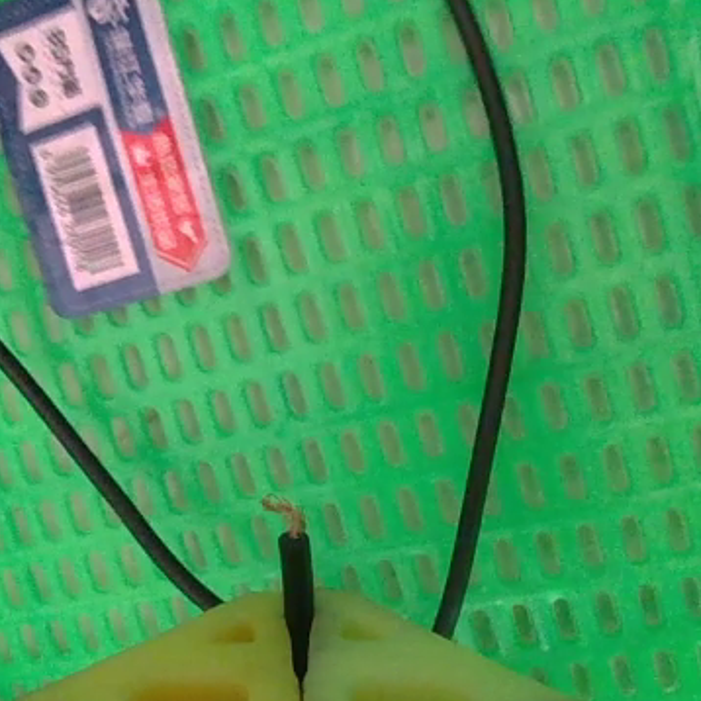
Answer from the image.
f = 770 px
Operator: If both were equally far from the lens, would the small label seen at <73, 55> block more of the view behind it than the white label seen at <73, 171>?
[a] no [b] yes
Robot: b
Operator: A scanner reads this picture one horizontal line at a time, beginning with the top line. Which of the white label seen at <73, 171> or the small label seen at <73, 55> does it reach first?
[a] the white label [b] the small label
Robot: b
